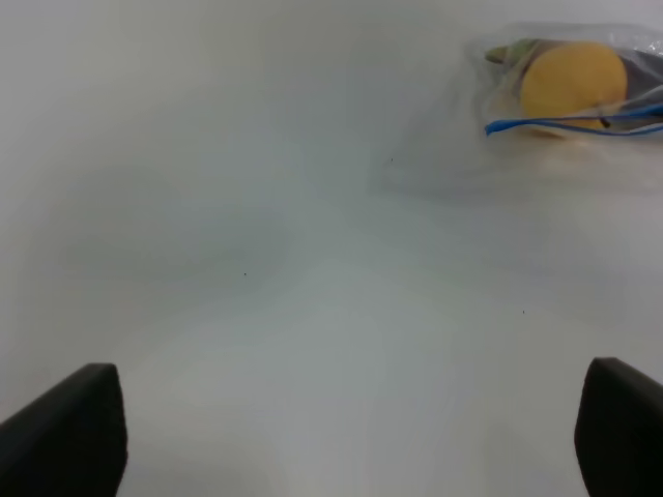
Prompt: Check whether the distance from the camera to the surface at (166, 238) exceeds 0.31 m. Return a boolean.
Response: true

